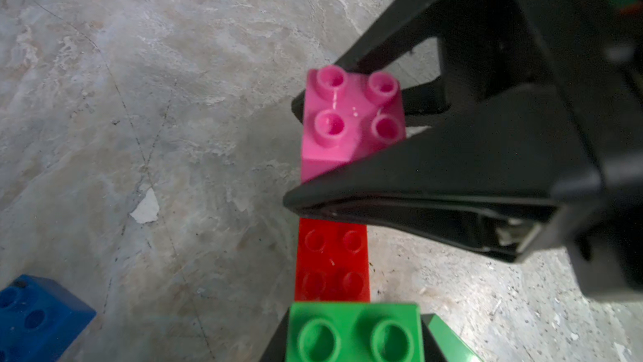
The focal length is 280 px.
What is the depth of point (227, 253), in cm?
16.8
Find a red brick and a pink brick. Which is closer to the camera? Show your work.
Red brick: pixel (332, 263), depth ≈ 10.5 cm
Pink brick: pixel (351, 117), depth ≈ 8.4 cm
Depths: 8.4 < 10.5
Answer: pink brick
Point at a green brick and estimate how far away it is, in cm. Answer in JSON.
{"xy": [353, 345], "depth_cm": 6.3}
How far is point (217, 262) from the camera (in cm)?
16.5
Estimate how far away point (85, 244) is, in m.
0.159
